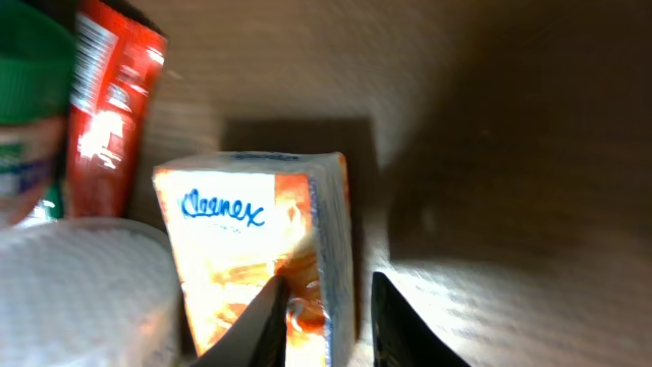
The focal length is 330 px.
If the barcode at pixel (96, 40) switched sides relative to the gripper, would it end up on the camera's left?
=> no
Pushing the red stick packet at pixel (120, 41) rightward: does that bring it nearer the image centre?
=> yes
